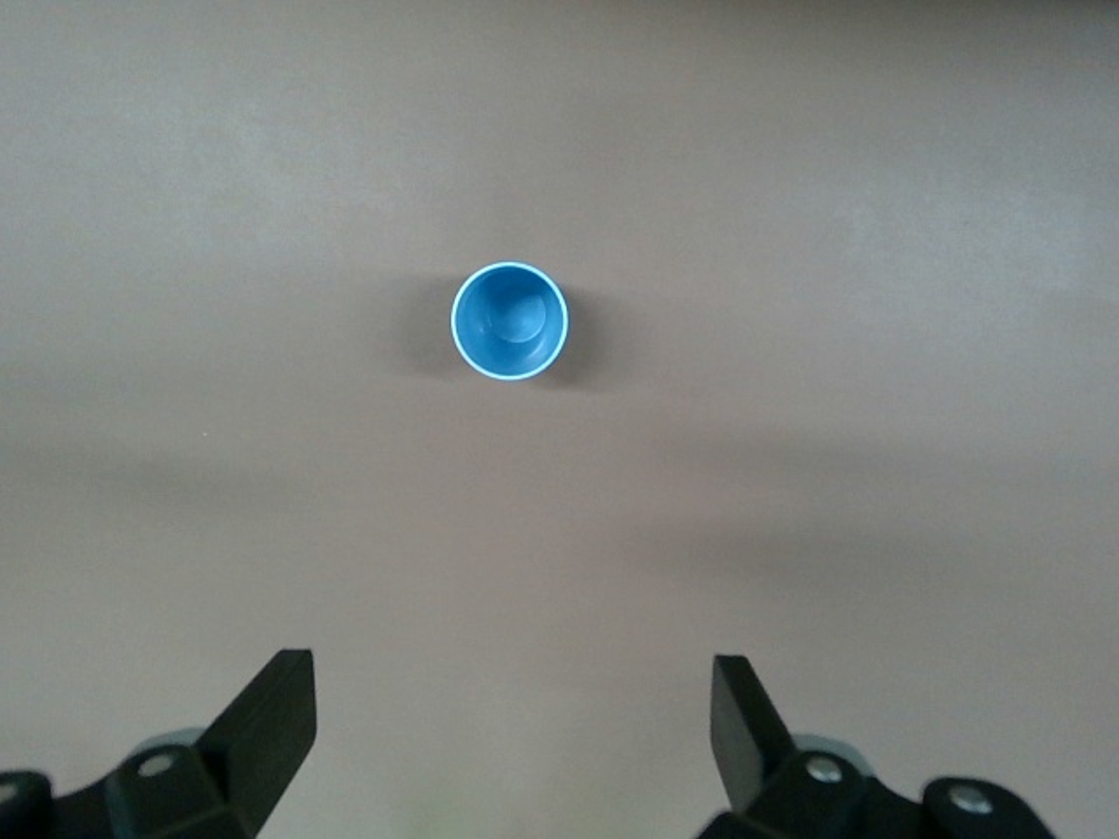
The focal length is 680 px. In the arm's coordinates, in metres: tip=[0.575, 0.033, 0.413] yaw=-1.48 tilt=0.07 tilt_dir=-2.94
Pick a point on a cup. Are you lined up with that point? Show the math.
Cup: pixel (511, 310)
Going straight down, the gripper lands at: (542, 403)
Offset right in the picture: about -0.024 m
Offset up in the picture: about 0.078 m
Picture right, in the arm's axes = (cos(yaw), sin(yaw)) = (cos(-1.48), sin(-1.48)) = (0.091, -0.996)
Picture up, in the arm's axes = (-sin(yaw), cos(yaw)) = (0.996, 0.091)
Move = offset right * picture right + offset up * picture up = -0.024 * (0.091, -0.996) + 0.078 * (0.996, 0.091) = (0.076, 0.031) m
Target = tip + move = (0.575, 0.033) + (0.076, 0.031) = (0.651, 0.064) m
Distance to move = sqrt(0.076^2 + 0.031^2) = 0.082 m
Lined up (within 0.02 m)? 0.082 >= 0.02, so no
